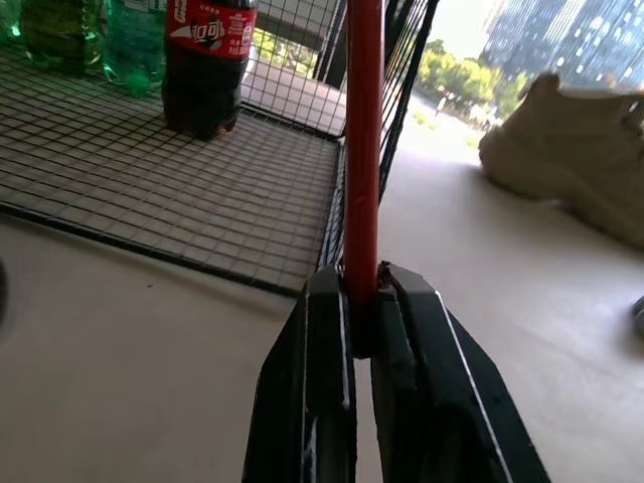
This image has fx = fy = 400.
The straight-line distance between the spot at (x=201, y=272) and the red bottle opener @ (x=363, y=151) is 128 mm.
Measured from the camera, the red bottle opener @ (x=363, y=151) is 74 mm away.
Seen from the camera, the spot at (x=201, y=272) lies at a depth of 182 mm.
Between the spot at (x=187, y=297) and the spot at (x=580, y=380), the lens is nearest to the spot at (x=187, y=297).
